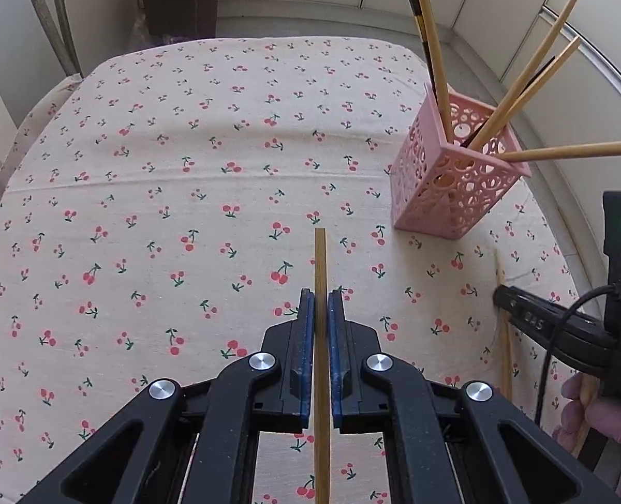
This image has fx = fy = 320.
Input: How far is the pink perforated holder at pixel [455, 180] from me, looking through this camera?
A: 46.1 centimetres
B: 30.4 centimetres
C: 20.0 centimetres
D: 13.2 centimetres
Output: C
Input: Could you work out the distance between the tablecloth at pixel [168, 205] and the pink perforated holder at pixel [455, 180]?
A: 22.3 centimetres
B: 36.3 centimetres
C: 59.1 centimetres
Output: A
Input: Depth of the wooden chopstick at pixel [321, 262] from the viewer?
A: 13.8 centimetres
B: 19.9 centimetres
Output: A
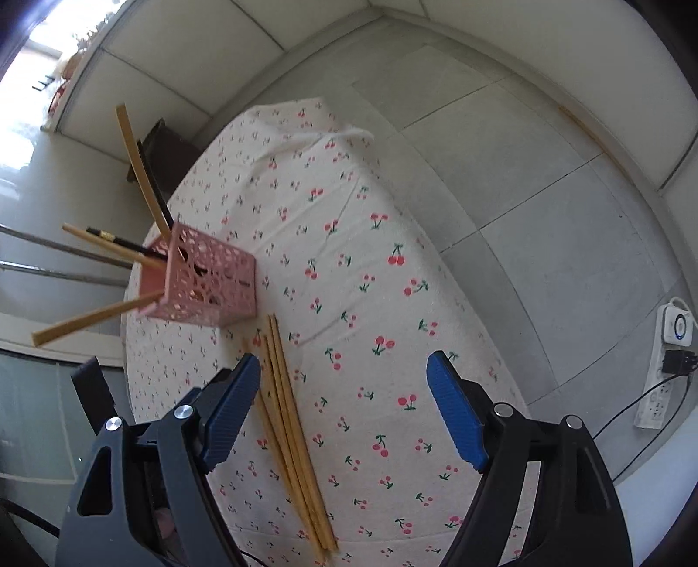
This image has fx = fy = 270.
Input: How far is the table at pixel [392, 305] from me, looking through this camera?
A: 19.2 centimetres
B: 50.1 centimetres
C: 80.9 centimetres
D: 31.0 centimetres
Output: A
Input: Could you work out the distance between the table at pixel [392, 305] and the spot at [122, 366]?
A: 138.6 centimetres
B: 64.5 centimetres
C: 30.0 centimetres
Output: B
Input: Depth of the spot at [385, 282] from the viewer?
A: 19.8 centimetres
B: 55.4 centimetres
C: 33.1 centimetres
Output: A
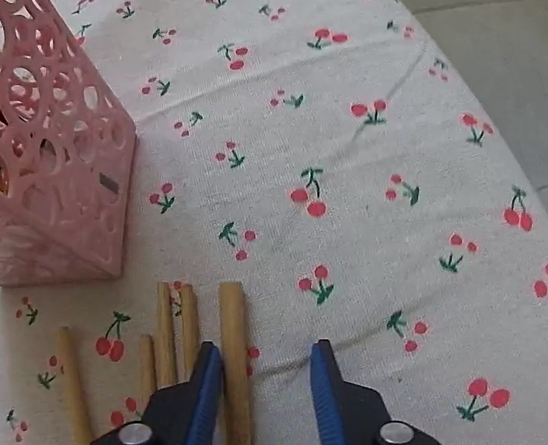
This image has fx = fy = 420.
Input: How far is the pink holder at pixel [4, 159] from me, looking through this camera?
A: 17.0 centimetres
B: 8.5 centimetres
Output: B
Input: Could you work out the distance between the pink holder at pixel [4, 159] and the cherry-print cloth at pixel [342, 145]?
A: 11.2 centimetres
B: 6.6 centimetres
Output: A
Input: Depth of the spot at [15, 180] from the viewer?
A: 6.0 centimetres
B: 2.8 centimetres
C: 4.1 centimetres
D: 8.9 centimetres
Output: D
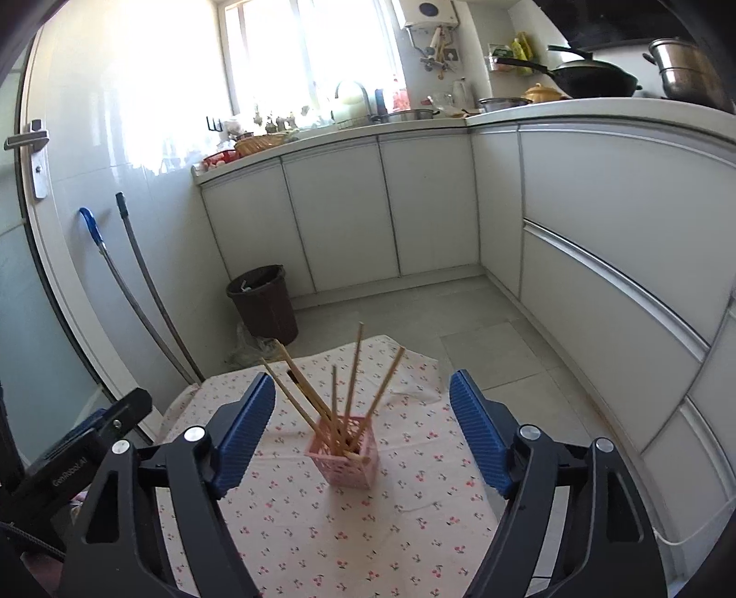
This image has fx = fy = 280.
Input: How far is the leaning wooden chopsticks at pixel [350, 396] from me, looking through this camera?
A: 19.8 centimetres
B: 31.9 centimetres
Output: B
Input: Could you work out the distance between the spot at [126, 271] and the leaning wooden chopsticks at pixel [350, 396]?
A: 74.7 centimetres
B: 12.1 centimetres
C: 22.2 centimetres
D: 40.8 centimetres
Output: A
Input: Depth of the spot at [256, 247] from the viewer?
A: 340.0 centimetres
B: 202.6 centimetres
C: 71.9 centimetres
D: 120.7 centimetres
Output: D
